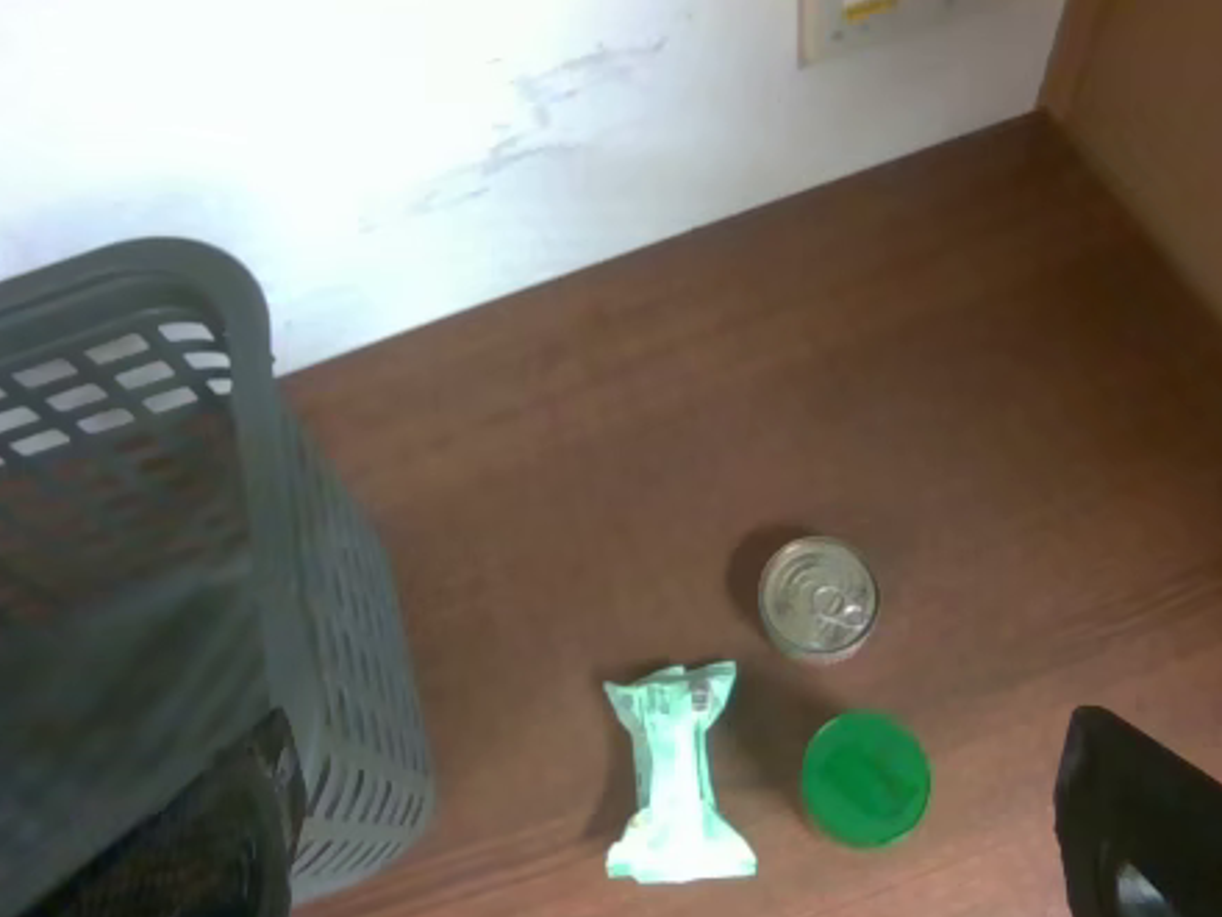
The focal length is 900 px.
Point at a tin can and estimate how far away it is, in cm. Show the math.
Position in the image: (817, 587)
Endpoints: (817, 537), (817, 662)
Span in the image = 662 - 537 = 125 px
True span ≈ 7.7 cm
Distance from the camera = focal length · true span / span in the image = 900 · 7.7 / 125 = 55.4 cm
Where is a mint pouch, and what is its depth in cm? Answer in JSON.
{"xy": [681, 846], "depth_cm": 49.8}
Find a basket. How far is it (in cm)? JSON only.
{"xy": [95, 568], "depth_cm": 57.9}
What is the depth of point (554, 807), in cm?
54.5
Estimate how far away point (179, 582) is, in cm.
60.3
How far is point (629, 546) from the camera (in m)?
0.620
